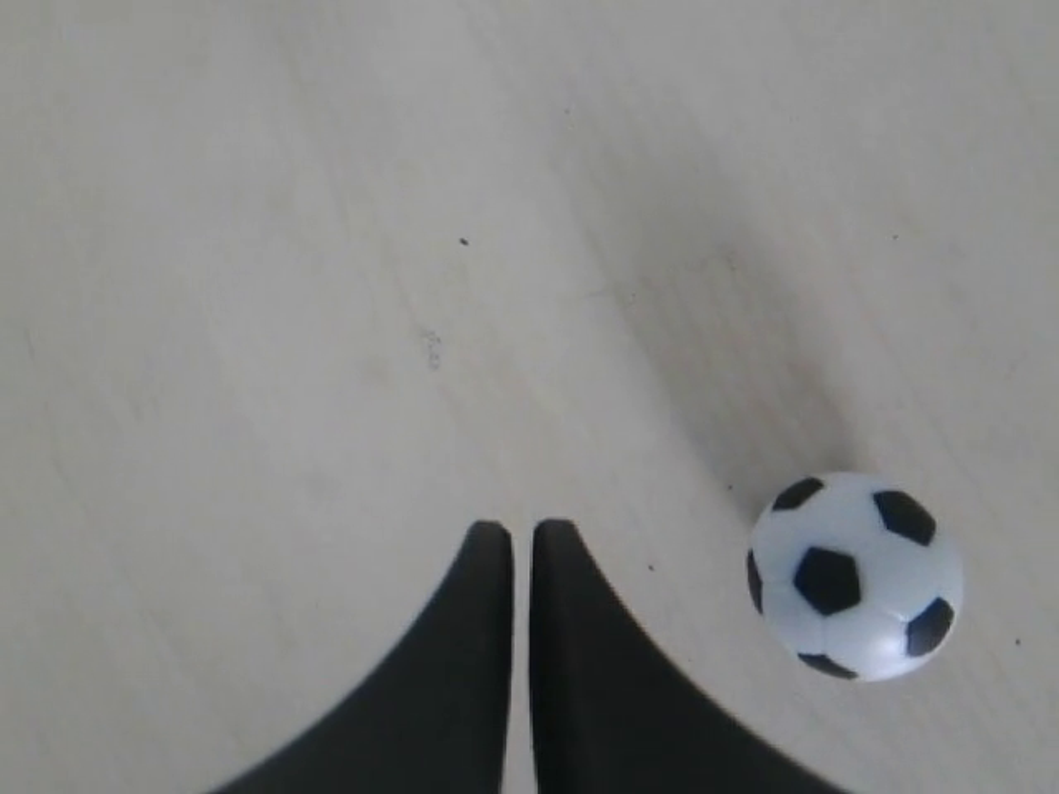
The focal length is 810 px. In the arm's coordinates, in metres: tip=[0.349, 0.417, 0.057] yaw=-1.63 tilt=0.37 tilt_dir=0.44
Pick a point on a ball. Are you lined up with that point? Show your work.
Ball: pixel (854, 571)
Where the gripper would land: (563, 506)
Gap right in the picture ≈ 0.050 m
Gap up in the picture ≈ 0.000 m
Picture right, in the arm's axes = (cos(yaw), sin(yaw)) = (cos(-1.63), sin(-1.63)) = (-0.059, -0.998)
Picture up, in the arm's axes = (-sin(yaw), cos(yaw)) = (0.998, -0.059)
Move = gap right × picture right + gap up × picture up = 0.050 × (-0.059, -0.998) + 0.000 × (0.998, -0.059) = (-0.003, -0.050) m
Target = tip + move = (0.349, 0.417) + (-0.003, -0.050) = (0.346, 0.367) m
Distance to move = √((-0.003)² + (-0.050)²) = 0.050 m
Lined up (within 0.02 m)? 0.050 ≥ 0.02, so no
